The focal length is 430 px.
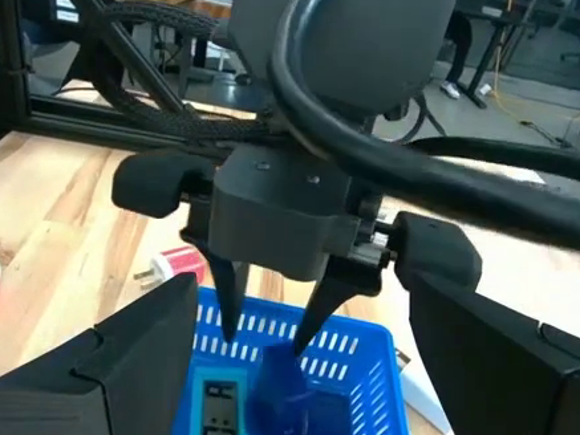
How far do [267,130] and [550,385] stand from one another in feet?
0.486

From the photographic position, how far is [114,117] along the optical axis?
20.59 inches

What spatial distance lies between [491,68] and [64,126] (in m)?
4.763

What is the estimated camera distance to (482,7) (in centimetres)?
381.7

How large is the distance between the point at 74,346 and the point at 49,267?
1.015 feet

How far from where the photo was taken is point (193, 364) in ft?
0.959

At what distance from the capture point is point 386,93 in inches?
4.68

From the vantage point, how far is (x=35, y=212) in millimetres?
380

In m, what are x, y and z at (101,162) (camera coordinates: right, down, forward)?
(-0.209, -0.061, 0.470)

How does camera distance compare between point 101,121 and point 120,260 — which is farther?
point 101,121

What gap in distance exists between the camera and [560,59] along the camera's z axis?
436.6 centimetres

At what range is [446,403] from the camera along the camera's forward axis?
0.090 m

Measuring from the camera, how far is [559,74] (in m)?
4.442

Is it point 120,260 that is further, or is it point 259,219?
point 120,260

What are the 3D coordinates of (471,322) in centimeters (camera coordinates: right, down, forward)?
(3.3, 1.9, 8.0)

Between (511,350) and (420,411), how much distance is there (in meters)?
0.264

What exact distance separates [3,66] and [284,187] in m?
0.437

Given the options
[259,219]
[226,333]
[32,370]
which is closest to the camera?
[32,370]

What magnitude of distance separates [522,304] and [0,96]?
0.586m

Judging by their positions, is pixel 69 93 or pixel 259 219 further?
pixel 69 93

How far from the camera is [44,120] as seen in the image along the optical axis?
484 mm

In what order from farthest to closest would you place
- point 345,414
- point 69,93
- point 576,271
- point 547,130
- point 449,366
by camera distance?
point 547,130, point 69,93, point 576,271, point 345,414, point 449,366

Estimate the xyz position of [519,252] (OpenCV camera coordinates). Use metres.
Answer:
(0.269, 0.041, 0.515)
